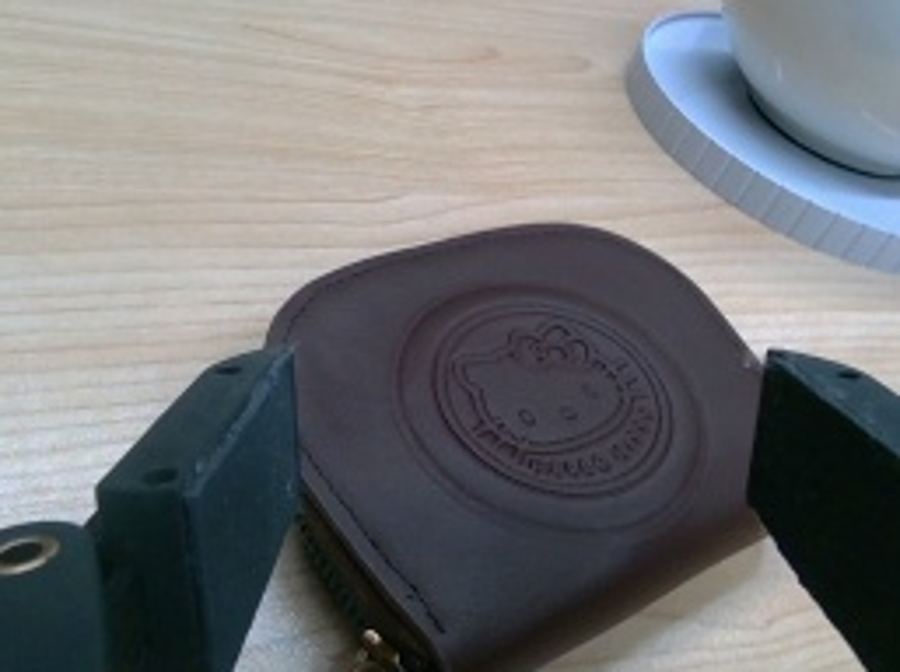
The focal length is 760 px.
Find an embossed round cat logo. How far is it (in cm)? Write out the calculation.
Pixel: (544, 383)
Opposite edges: (439, 367), (664, 434)
Span in pixels = sqrt((664 - 439)**2 + (434 - 367)**2) = 235 px
Actual span ~ 4.6 cm
Depth = focal length * actual span / span in pixels = 760 * 4.6 / 235 = 14.9 cm
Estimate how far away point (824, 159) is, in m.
0.284
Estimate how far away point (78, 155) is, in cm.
20.1
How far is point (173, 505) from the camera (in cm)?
6.6
